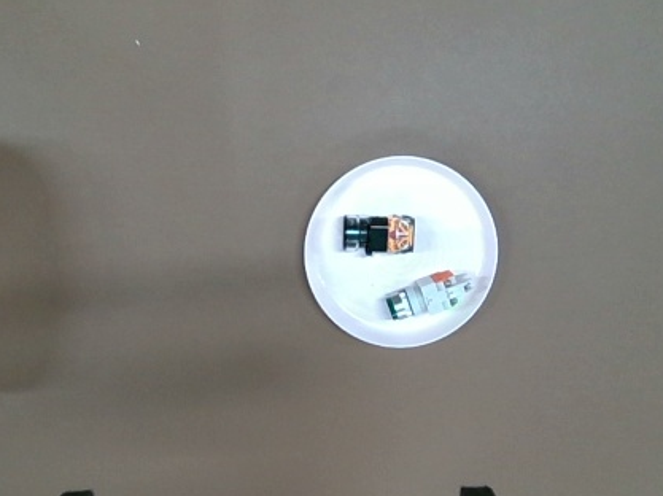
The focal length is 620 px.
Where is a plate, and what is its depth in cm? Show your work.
Pixel: (453, 226)
Edges: (304, 251), (496, 251)
Apparent size = 496 − 304 = 192 px
Real size ≈ 18.6 cm
Depth = focal length × real size / apparent size = 620 × 18.6 / 192 = 60.1 cm
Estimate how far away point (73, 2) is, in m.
0.579
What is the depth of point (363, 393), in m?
0.631
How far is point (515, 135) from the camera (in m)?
0.587
